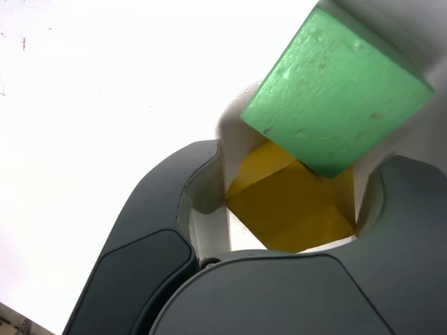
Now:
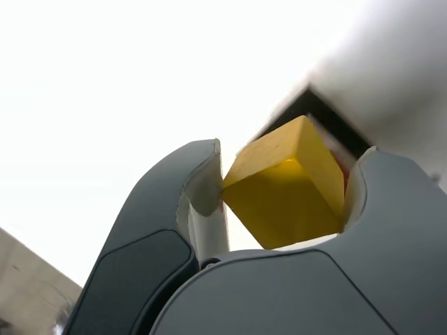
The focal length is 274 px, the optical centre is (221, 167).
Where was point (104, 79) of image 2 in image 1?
[83, 246]
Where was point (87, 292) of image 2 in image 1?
on the gripper
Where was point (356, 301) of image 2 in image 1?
on the gripper
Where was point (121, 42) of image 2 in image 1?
[86, 223]
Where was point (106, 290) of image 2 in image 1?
on the gripper
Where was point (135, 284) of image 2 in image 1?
on the gripper
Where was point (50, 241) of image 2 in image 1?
out of view
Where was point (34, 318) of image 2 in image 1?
out of view
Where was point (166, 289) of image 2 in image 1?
on the gripper
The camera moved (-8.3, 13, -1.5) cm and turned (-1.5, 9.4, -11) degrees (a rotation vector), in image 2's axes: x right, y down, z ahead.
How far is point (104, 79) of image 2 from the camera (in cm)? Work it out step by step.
In image 1: (83, 246)
Lens distortion: small
Without the rotation = (83, 246) rotated by (1.5, -9.4, 11) degrees = (8, 211)
Parallax in y = 211 - 79 = 132 px
Pixels from centre = 211 - 167 = 44 px
Depth = (focal length * move down - pixels from centre * move ahead) / parallax = (274 * 13 - 44 * (-1.5)) / 132 = (3562 - (-66)) / 132 = 3628 / 132 = 27.5 cm
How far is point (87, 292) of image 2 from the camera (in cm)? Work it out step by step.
In image 1: it moves with the camera, so can't triangulate
Estimated depth ~ 6.3 cm
